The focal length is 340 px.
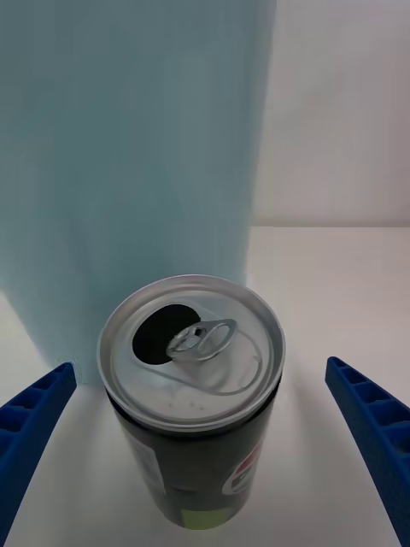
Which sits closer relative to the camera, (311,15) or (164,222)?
(164,222)

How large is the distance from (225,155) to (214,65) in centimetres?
3.1

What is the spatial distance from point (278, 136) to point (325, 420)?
208 millimetres

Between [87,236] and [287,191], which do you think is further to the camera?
[287,191]

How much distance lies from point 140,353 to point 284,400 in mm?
124

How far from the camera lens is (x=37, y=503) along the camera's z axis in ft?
0.50

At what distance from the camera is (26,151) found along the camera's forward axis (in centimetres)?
10.1

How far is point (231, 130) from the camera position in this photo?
0.394 ft

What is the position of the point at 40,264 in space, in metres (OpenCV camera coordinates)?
(-0.064, -0.004, 0.132)

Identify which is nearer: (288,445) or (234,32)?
(234,32)

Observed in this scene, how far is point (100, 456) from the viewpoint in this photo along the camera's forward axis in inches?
6.60

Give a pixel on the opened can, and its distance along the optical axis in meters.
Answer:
[192, 402], 0.084 meters

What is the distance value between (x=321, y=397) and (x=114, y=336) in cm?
14.1

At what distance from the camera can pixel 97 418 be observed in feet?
0.60

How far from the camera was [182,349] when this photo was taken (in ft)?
0.32

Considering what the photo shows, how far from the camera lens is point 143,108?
99 mm

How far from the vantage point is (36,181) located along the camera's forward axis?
10.8 centimetres

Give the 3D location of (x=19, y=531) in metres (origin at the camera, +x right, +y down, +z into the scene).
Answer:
(-0.080, 0.111, 0.144)
